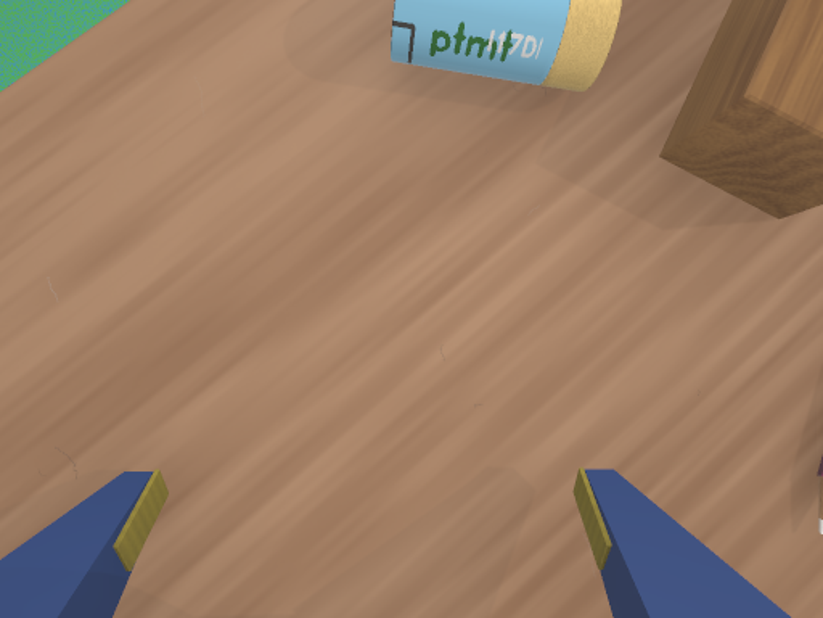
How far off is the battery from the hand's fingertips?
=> Roughly 10.5 cm
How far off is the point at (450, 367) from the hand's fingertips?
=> Roughly 3.4 cm
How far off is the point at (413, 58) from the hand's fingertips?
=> Roughly 10.0 cm
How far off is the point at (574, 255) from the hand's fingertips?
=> Roughly 7.7 cm
